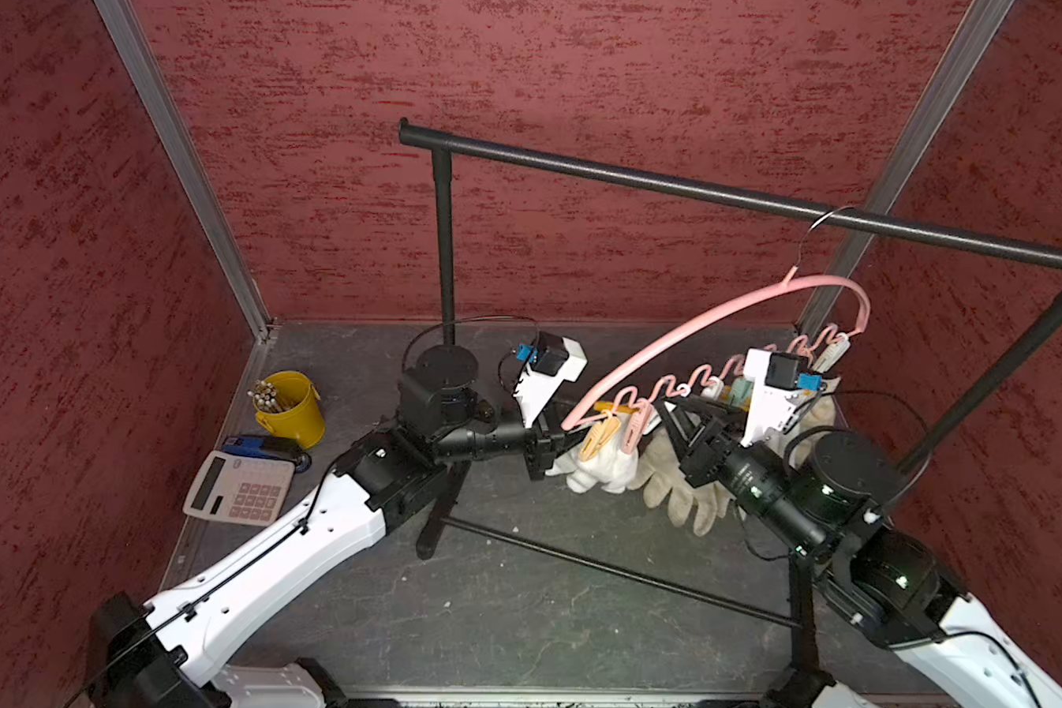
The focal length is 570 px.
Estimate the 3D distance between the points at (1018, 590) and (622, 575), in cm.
51.3
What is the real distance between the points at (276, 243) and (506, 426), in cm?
77.0
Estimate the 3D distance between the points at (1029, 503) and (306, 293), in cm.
124.8
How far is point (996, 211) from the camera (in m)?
0.793
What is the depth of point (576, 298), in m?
1.204
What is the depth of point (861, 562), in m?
0.475
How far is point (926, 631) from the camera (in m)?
0.435
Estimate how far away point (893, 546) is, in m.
0.475
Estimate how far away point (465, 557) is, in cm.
91.0
